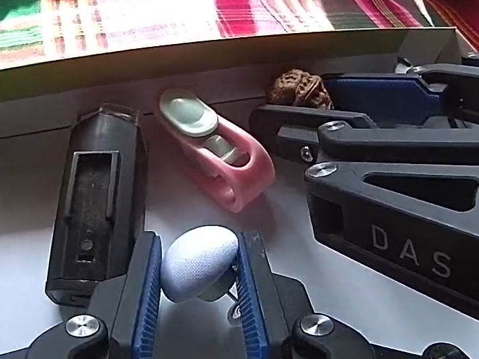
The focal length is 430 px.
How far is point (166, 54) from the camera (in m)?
0.15
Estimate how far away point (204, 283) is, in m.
0.11
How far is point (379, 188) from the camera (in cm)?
8.0
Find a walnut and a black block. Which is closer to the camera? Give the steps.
Walnut: at (298, 89), depth ≈ 15.6 cm
Black block: at (100, 199), depth ≈ 12.3 cm
Compare the depths: 12.3 < 15.6
Answer: black block
